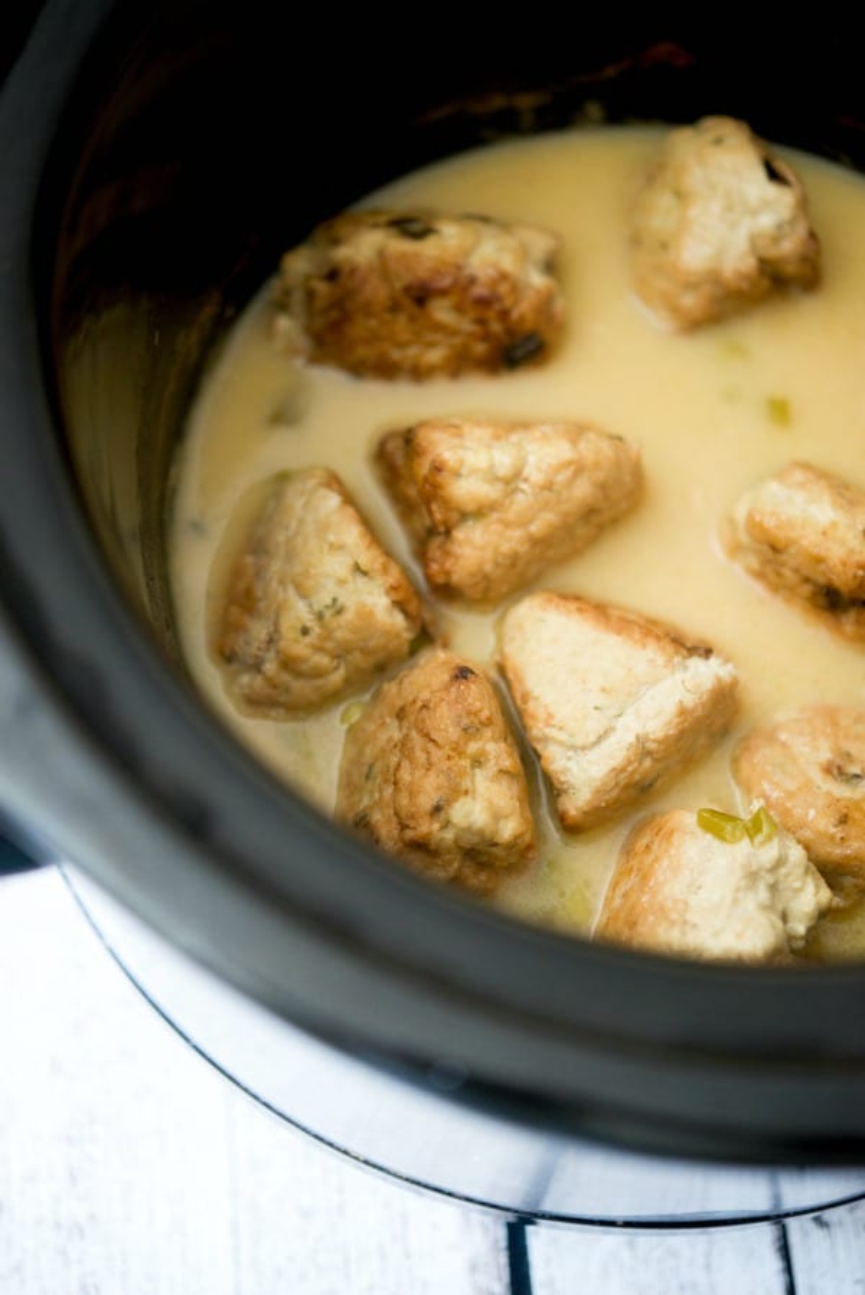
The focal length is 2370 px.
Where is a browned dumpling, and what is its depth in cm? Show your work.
Position in the image: (420, 296)
Edges: (276, 293), (561, 296)
Apparent size = sqrt((561 - 276)^2 + (296 - 293)^2) = 285 px
True size ≈ 6.2 cm
Distance from the camera = focal length * true size / apparent size = 2370 * 6.2 / 285 = 51.6 cm
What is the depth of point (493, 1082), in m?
0.349
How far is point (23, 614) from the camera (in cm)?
37.0
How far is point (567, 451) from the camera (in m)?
0.484
